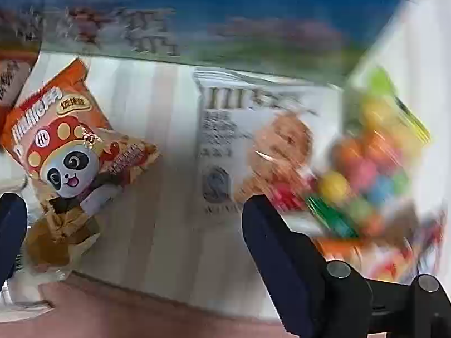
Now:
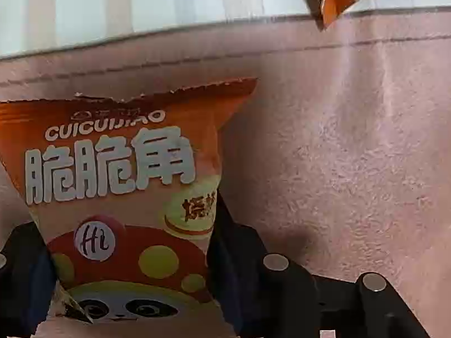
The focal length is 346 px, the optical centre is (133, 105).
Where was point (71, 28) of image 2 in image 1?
[153, 288]
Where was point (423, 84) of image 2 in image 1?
out of view
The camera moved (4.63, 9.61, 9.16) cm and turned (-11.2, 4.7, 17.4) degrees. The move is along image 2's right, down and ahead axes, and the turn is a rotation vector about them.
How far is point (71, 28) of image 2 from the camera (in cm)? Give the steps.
Same point in image 1: (153, 288)
Lens distortion: too large to triangulate
Estimated depth ≈ 12.2 cm
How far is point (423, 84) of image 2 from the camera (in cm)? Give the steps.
Same point in image 1: out of view, so can't triangulate
Estimated depth ≈ 9.9 cm
